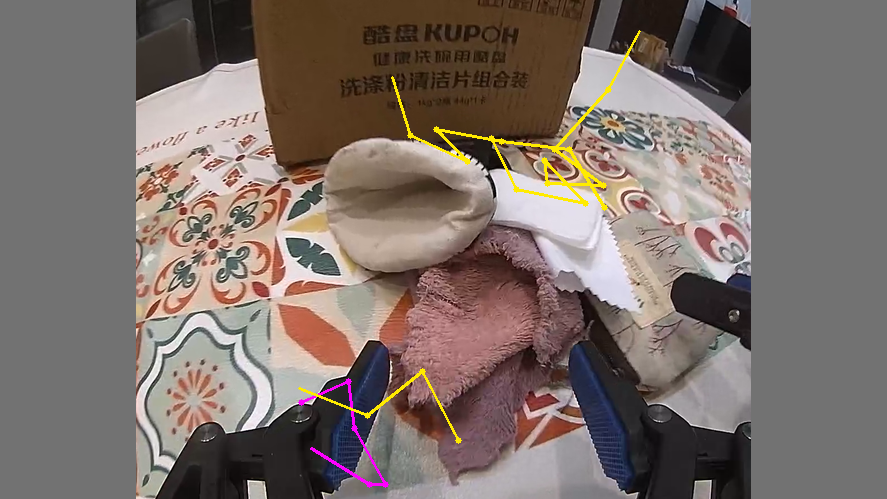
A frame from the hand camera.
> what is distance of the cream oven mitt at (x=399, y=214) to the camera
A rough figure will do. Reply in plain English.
Around 148 millimetres.
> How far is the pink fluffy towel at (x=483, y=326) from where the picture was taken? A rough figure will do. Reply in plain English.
It's 130 millimetres away.
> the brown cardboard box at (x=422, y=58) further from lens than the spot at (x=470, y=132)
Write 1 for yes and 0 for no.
0
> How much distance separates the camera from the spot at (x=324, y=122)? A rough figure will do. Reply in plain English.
Somewhere near 212 millimetres.
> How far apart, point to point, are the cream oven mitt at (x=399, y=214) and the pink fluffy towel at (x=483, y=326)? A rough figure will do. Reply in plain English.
Approximately 59 millimetres.
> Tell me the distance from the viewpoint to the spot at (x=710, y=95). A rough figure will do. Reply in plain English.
It's roughly 2016 millimetres from the lens.
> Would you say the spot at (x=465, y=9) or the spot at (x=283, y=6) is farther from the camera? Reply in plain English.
The spot at (x=465, y=9) is more distant.
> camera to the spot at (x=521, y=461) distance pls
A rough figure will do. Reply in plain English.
116 millimetres, roughly.
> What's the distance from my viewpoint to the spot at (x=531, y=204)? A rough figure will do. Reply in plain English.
Estimated at 171 millimetres.
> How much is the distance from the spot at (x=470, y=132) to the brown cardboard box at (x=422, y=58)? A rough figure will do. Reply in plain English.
About 75 millimetres.
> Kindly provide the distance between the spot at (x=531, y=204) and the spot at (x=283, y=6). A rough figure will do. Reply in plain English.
About 183 millimetres apart.
